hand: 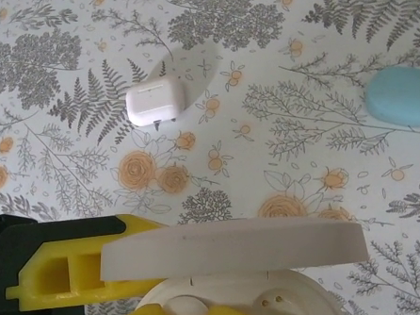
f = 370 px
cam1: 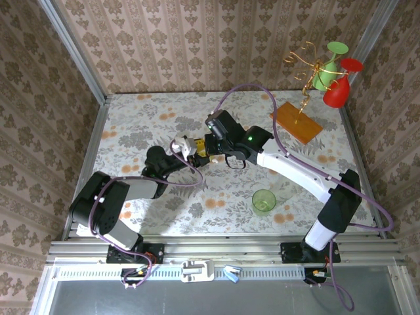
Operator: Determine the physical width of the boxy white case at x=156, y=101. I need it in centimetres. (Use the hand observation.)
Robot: 4.0
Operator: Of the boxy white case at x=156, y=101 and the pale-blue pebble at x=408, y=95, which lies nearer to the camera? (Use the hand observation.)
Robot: pale-blue pebble
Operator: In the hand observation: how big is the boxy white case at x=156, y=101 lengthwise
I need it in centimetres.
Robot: 6.0
